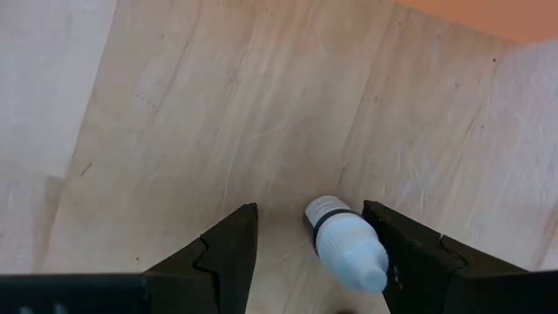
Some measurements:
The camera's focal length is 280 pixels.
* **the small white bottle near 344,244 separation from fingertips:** 1.3 in.
